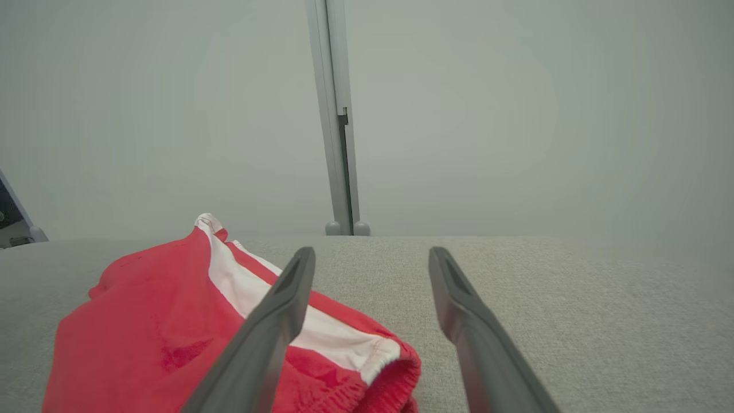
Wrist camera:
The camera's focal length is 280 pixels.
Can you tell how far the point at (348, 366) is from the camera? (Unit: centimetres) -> 14.9 cm
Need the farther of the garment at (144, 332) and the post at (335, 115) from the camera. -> the post
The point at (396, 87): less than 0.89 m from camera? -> yes
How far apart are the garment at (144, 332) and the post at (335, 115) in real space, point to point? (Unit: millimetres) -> 538 mm
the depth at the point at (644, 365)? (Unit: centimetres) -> 17.8 cm
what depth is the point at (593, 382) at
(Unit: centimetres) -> 17.0 cm
